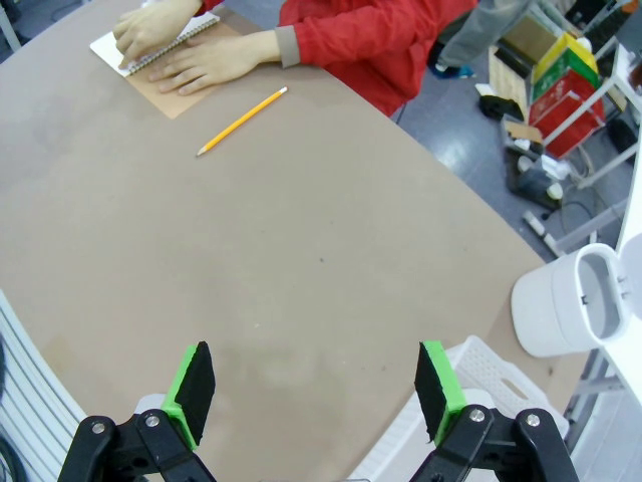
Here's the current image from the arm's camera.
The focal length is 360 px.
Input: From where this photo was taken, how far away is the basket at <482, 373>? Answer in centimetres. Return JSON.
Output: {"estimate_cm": 40.2}
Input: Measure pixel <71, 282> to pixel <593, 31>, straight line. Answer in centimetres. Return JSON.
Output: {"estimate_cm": 392.5}
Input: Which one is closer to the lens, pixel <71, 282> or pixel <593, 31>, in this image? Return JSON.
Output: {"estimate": "pixel <71, 282>"}
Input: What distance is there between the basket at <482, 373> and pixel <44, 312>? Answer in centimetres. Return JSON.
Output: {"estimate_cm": 55.2}
